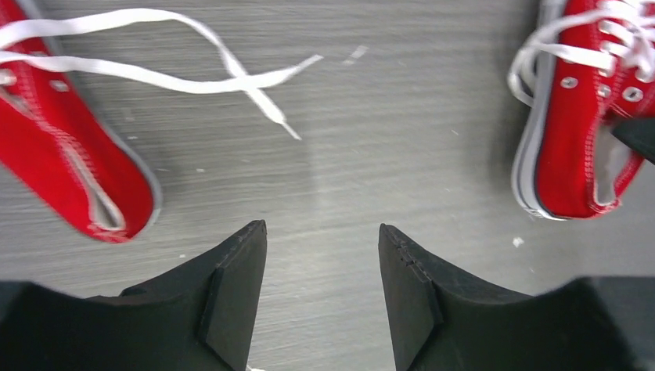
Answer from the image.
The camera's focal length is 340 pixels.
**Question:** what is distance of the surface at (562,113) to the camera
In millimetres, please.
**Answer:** ~257 millimeters.

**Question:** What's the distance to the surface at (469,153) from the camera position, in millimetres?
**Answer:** ~315 millimeters.

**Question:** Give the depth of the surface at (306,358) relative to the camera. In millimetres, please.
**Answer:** ~312 millimeters.

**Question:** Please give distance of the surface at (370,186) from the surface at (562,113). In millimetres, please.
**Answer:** ~159 millimeters.

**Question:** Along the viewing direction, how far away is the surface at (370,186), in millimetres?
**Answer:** ~302 millimeters.

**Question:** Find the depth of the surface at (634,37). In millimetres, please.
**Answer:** ~248 millimeters.

